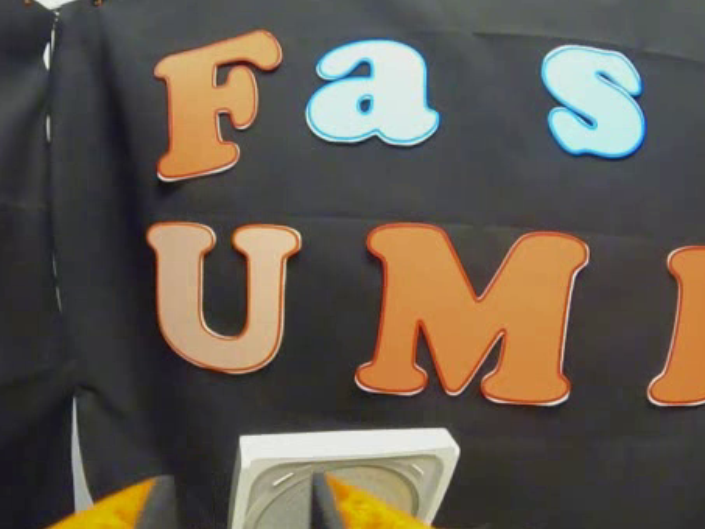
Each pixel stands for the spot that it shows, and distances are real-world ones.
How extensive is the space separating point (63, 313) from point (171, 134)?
52.0 centimetres

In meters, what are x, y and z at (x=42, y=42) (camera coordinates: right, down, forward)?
(-0.737, -0.658, 0.959)

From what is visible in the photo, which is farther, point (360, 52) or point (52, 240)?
point (52, 240)

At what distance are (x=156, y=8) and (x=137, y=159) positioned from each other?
43.2cm

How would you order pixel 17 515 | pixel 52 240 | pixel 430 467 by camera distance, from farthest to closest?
pixel 52 240 > pixel 17 515 > pixel 430 467

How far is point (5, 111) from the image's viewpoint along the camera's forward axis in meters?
0.833

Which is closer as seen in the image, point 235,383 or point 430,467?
point 430,467

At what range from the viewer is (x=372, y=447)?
46.2 centimetres

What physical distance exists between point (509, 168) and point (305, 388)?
55.8 centimetres

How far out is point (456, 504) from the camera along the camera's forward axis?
787mm

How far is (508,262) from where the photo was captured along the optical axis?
2.571 ft

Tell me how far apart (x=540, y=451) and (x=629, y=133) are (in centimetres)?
62.6

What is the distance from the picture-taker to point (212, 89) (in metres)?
0.907

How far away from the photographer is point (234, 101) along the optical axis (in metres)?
0.898

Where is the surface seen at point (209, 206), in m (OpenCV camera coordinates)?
(-0.268, -0.127, 0.907)

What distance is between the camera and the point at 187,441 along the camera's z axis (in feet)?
3.162

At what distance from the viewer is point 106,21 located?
974 mm

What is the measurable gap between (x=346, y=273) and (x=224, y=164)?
1.079 ft

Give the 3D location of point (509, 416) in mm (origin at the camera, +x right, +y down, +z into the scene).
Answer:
(276, 281, 778)

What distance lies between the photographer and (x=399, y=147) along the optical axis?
83.1cm

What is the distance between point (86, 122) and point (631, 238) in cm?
115.1

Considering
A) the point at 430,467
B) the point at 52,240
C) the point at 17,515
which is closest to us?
the point at 430,467

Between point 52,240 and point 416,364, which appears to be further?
point 52,240
